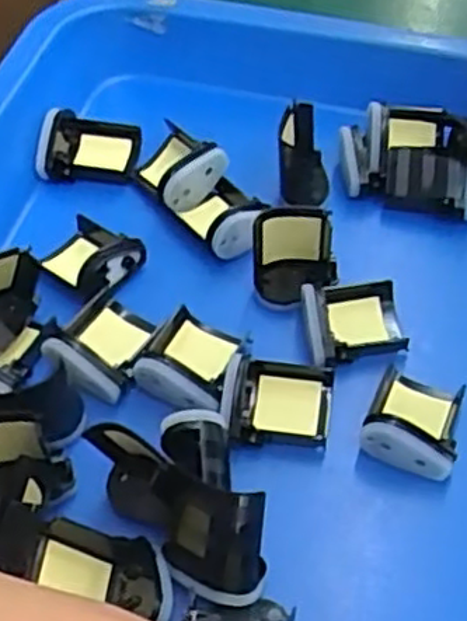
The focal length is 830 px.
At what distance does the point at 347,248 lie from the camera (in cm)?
40.2

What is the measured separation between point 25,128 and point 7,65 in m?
0.029

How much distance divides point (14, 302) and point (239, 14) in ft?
0.629

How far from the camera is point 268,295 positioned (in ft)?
1.186

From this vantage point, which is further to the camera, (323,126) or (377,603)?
(323,126)

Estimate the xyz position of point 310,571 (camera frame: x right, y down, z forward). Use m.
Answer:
(0.027, 0.091, 0.287)

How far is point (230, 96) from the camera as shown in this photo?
1.495ft

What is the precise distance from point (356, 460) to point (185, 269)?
118 millimetres

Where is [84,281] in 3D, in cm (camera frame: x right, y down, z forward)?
(-6.1, -1.2, 35.6)

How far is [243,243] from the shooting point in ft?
1.228

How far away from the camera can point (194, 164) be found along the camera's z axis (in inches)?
15.04

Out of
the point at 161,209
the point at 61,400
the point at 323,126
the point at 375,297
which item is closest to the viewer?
the point at 61,400

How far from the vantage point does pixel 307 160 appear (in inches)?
15.66

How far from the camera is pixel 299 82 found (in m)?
0.440

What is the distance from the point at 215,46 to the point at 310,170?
92 millimetres

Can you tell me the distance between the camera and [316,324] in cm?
34.0

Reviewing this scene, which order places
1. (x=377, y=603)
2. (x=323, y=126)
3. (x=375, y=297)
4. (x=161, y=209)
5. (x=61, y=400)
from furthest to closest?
(x=323, y=126) > (x=161, y=209) > (x=375, y=297) > (x=61, y=400) > (x=377, y=603)

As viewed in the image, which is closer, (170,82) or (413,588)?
(413,588)

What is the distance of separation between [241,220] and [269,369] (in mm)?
73

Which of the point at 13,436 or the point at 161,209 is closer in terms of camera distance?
the point at 13,436

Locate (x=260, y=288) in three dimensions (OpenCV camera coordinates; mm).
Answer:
(12, -9, 363)

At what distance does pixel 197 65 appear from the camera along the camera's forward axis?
0.452 m

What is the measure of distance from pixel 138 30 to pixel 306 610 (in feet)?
1.011
